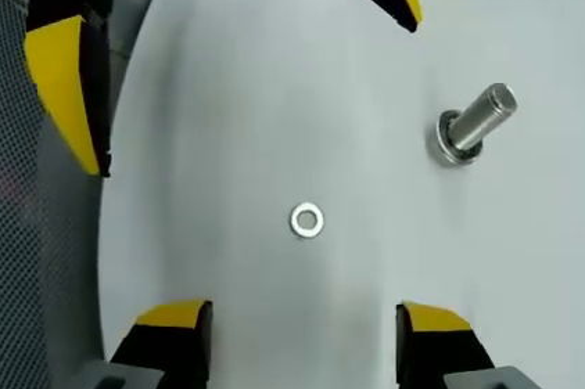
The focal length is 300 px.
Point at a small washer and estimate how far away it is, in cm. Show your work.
Position in the image: (307, 233)
Edges: (307, 202), (307, 238)
Span in the image = 238 - 202 = 36 px
Actual span ≈ 2.0 cm
Distance = focal length · actual span / span in the image = 300 · 2.0 / 36 = 16.7 cm
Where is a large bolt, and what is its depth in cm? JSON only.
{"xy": [462, 130], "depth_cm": 14.7}
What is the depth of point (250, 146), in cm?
17.5
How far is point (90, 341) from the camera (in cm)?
15.4
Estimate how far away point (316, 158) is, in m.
0.17
